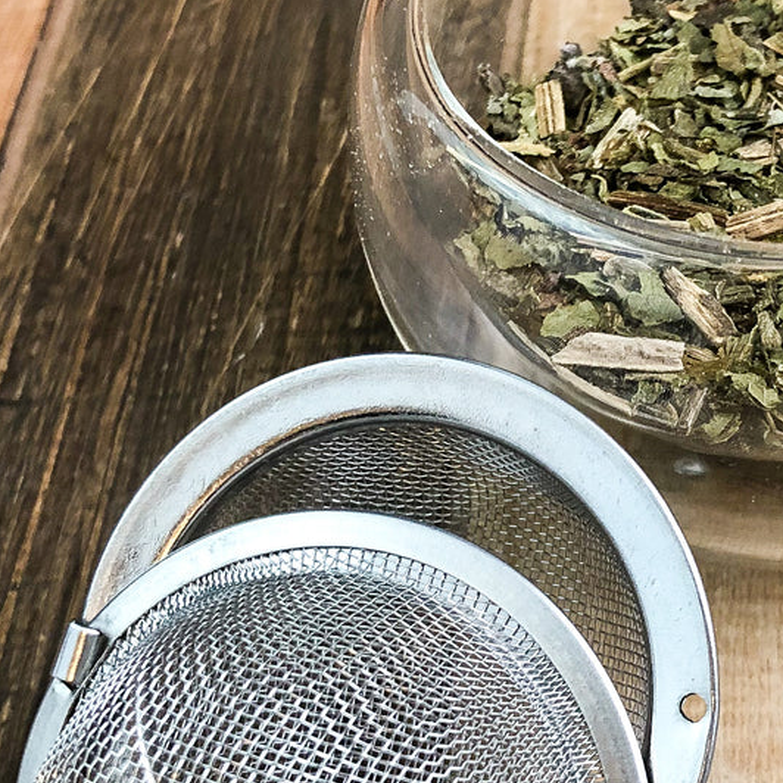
the mesh tea infuser @ <483, 501> distance from the metal rim band @ <610, 761> - 3.1 centimetres
the metal rim band @ <610, 761> z distance from camera - 17.7 centimetres
distance between the point at <390, 710> and the point at <482, 640> - 1.0 centimetres
depth to the point at <149, 72> - 25.7 centimetres
distance camera to the mesh tea infuser @ <483, 501> - 19.7 centimetres
proximity winner the point at <482, 640> vs the point at <55, 184> - The point at <482, 640>
